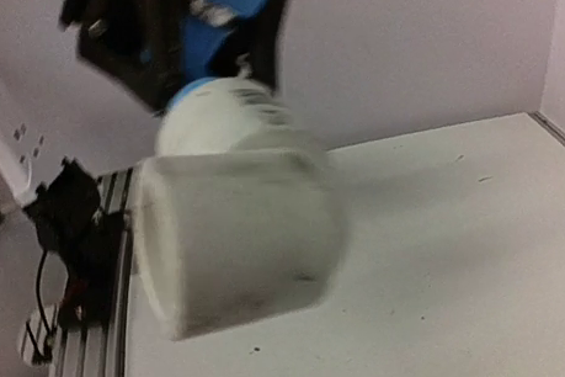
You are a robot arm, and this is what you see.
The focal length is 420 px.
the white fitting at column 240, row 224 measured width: 1.6 inches
